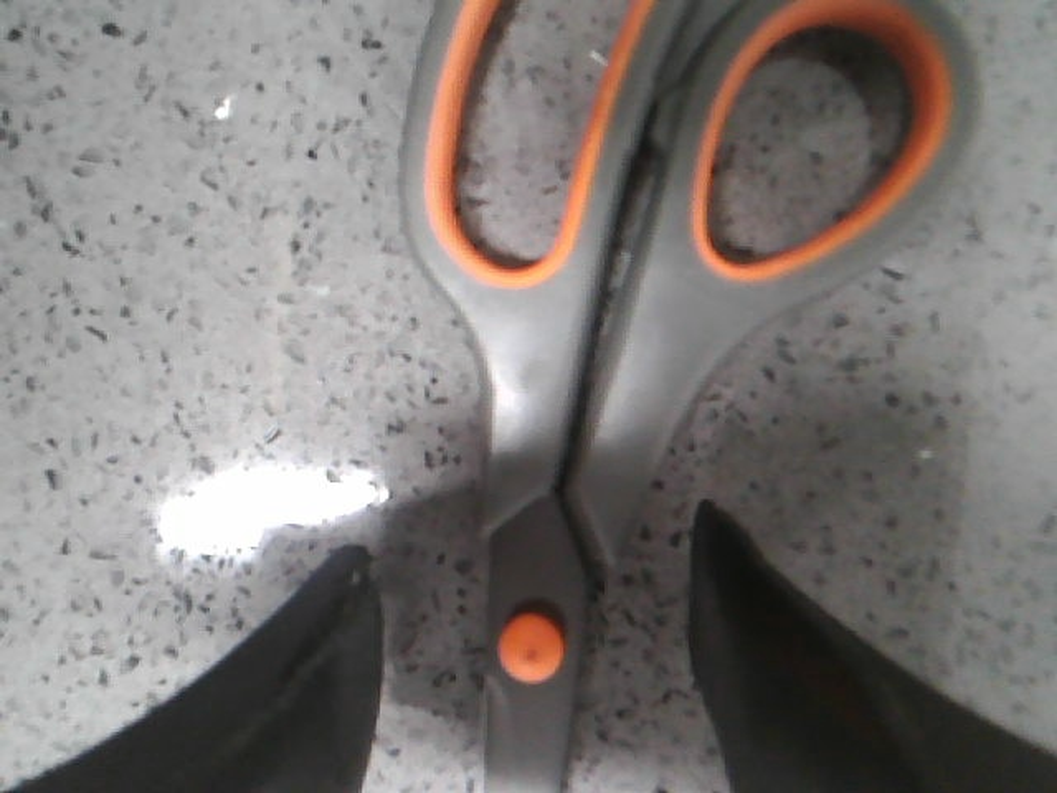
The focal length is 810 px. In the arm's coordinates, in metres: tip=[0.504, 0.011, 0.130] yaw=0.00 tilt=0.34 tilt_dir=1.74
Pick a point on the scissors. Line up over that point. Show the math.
Scissors: at (585, 408)
Going straight down, the gripper lands at: (546, 586)
Gap right in the image ≈ 0.007 m
Gap up in the image ≈ 0.027 m
Image right, in the arm's axes = (cos(yaw), sin(yaw)) = (cos(0.00), sin(0.00)) = (1.000, 0.000)
Image up, in the arm's axes = (-sin(yaw), cos(yaw)) = (0.000, 1.000)
Move = gap right · image right + gap up · image up = 0.007 · (1.000, 0.000) + 0.027 · (0.000, 1.000) = (0.007, 0.027) m
Goal = tip + move = (0.504, 0.011) + (0.007, 0.027) = (0.511, 0.038) m
Length of the move = √(0.007² + 0.027²) = 0.028 m
Already lined up (within 0.02 m)? 0.028 ≥ 0.02, so no
